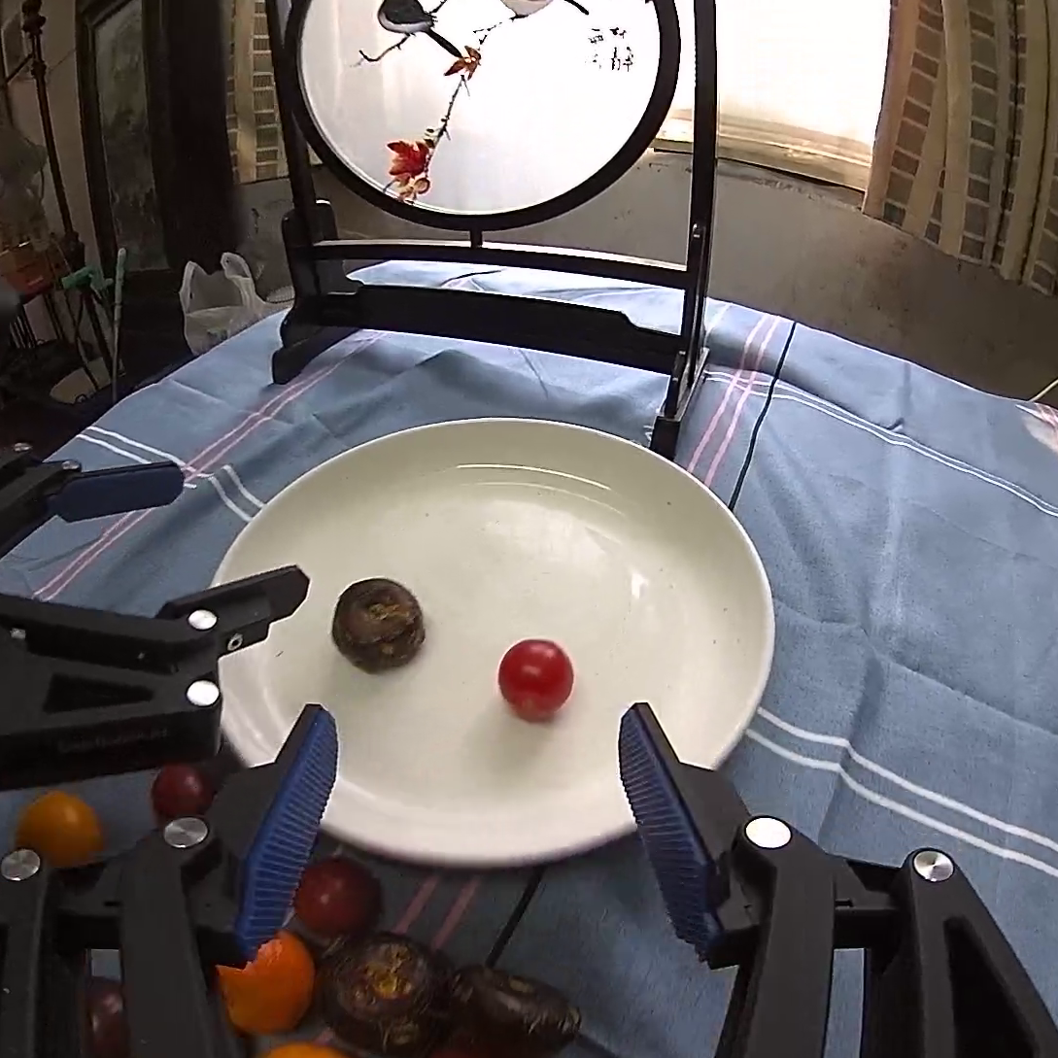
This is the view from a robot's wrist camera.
Please work out how wide the red tomato at (532, 672) is.
29 millimeters
If you measured from the camera, would the dark round fruit at (338, 900) or the white plate be closer?
(A) the white plate
(B) the dark round fruit
(B) the dark round fruit
